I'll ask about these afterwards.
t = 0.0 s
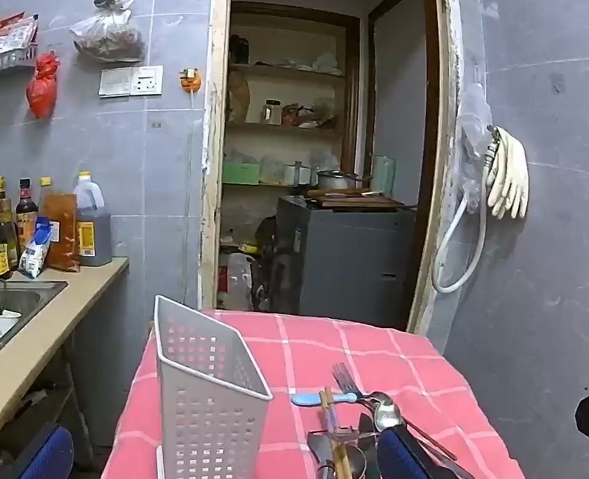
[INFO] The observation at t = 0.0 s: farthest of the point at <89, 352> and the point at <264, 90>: The point at <264, 90>
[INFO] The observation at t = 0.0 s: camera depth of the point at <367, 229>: 1.48 m
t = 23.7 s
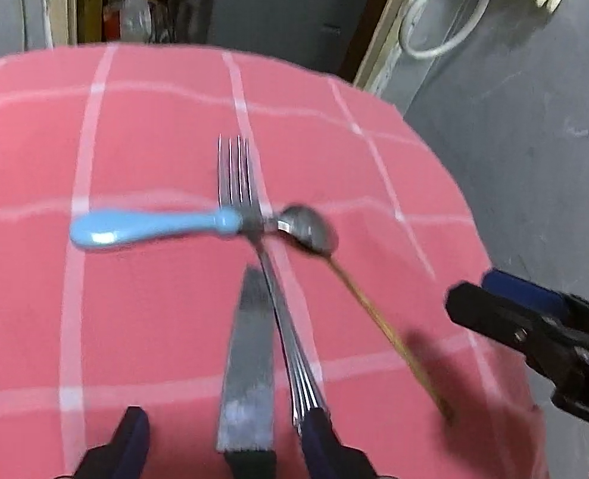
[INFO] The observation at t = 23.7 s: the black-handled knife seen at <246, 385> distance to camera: 0.14 m
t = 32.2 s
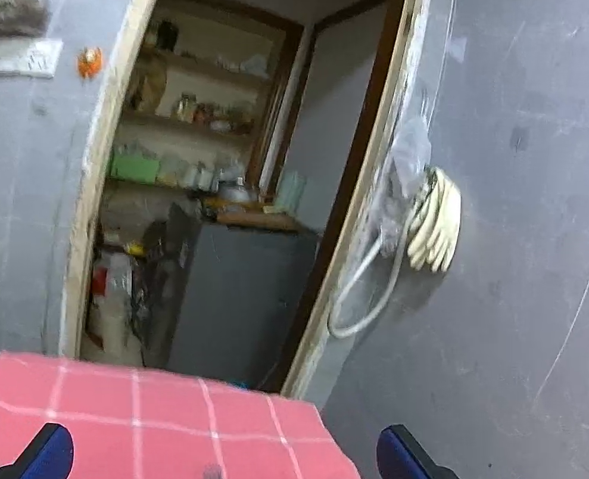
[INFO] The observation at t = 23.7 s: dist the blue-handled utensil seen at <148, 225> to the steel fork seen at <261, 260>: 0.06 m
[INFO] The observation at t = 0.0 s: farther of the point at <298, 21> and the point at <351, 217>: The point at <298, 21>
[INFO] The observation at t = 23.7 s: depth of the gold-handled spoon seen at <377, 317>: 0.19 m
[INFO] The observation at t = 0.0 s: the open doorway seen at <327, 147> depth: 2.39 m
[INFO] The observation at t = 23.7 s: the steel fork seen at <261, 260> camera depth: 0.19 m
